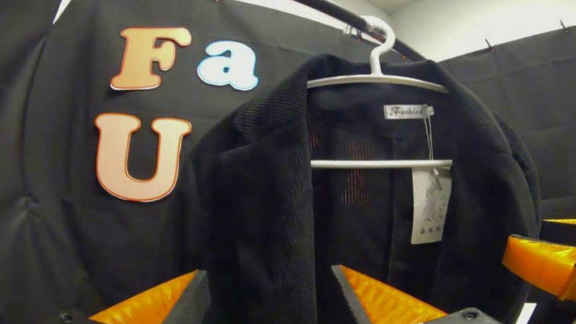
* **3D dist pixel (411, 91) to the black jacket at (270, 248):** 217 millimeters.
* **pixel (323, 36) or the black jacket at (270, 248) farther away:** Pixel (323, 36).
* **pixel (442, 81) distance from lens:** 221 millimeters.
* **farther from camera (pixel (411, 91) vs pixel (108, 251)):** Pixel (108, 251).
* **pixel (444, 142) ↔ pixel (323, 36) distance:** 1037 millimeters.
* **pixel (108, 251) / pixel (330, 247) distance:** 769 millimeters.
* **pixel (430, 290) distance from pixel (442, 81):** 242 millimeters.
